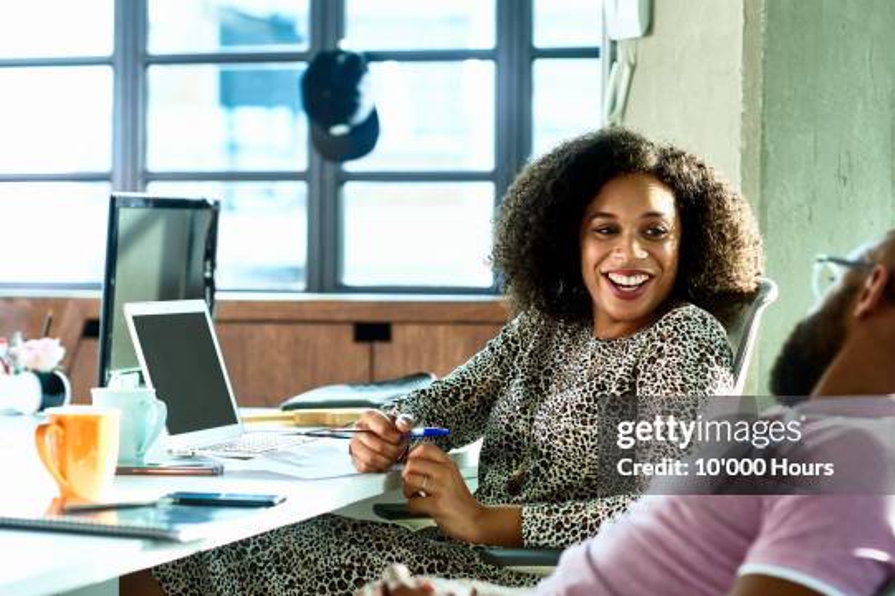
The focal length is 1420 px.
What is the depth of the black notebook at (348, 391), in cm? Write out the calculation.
Opposite edges: (281, 405), (429, 385)
Physical size ≈ 35.8 cm
Size in pixels = √((429 - 281)² + (405 - 385)²) = 149 px
Distance from the camera = focal length · physical size / size in pixels = 1420 · 35.8 / 149 = 341.2 cm
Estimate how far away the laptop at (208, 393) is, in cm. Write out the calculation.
Opposite edges: (186, 299), (244, 459)
Physical size ≈ 28.4 cm
Size in pixels = √((244 - 186)² + (459 - 299)²) = 170 px
Distance from the camera = focal length · physical size / size in pixels = 1420 · 28.4 / 170 = 237.2 cm
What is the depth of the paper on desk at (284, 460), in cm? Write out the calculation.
Opposite edges: (224, 466), (351, 456)
Physical size ≈ 19.5 cm
Size in pixels = √((351 - 224)² + (466 - 456)²) = 127 px
Distance from the camera = focal length · physical size / size in pixels = 1420 · 19.5 / 127 = 218.0 cm
